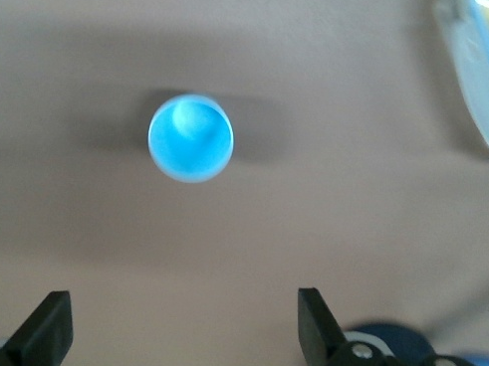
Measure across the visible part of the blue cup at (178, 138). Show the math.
True size ≈ 8.1 cm
Edges: (148, 138), (233, 138)
Size in the image = 233 − 148 = 85 px
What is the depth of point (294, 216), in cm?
45.5
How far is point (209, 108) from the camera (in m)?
0.397
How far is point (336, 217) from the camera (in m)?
0.454
